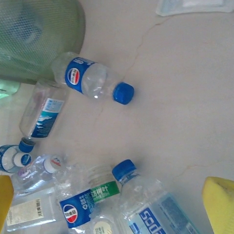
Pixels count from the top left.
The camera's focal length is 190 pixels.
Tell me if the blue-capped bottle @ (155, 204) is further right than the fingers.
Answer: Yes
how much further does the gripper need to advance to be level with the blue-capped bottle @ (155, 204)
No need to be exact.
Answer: The blue-capped bottle @ (155, 204): 78 mm.
